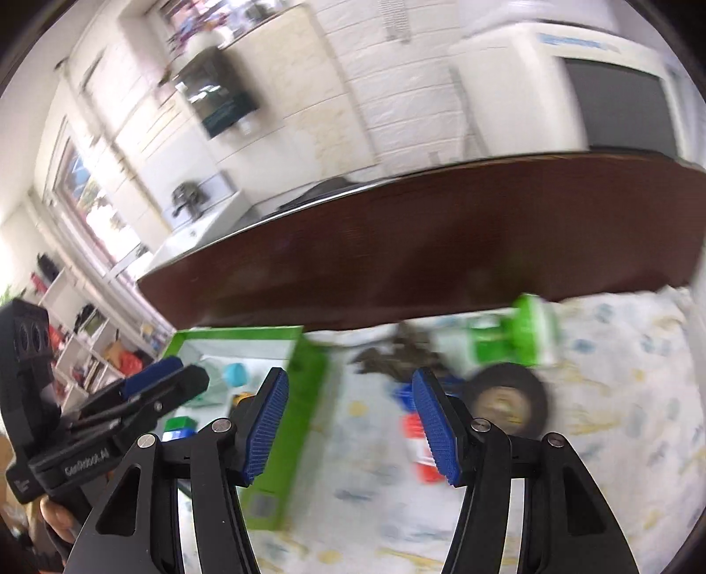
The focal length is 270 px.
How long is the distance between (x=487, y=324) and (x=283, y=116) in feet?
2.18

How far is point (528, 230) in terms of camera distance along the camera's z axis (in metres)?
0.17

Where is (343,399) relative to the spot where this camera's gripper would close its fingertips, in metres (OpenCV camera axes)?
(-0.009, 0.057, 0.121)

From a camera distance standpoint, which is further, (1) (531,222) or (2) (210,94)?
(2) (210,94)

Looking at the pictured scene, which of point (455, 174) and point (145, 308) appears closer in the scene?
point (455, 174)

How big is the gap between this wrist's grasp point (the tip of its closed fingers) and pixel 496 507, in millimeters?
93

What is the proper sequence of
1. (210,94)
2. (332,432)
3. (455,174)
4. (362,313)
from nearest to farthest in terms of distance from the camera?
(455,174)
(332,432)
(362,313)
(210,94)

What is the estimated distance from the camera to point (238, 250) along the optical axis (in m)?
0.25

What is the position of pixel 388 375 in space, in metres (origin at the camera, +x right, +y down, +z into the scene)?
(0.034, 0.067, 0.244)

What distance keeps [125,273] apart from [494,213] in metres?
2.13

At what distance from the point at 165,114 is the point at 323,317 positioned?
0.83 metres

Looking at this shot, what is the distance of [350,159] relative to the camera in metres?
0.63

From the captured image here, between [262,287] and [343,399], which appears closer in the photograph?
[343,399]

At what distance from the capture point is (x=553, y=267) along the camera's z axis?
178mm

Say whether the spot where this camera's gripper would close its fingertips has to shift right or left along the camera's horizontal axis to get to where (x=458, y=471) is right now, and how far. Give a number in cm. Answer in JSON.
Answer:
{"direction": "right", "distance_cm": 2.8}

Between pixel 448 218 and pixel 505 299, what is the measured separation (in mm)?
96

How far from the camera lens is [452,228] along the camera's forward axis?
0.604 feet

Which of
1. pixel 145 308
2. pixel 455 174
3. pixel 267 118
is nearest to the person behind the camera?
pixel 455 174

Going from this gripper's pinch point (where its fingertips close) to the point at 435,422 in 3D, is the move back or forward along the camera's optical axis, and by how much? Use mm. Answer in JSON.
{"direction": "back", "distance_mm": 45}

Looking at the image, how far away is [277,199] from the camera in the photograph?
748 mm

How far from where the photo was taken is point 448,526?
0.14m

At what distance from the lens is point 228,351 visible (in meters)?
0.35

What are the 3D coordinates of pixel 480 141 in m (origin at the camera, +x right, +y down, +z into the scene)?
(0.309, -0.384, 0.519)

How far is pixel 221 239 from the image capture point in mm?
244

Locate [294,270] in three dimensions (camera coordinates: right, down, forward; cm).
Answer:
(-5.4, -3.0, 25.4)

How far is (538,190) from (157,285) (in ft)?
1.56

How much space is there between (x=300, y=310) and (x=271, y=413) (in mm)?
216
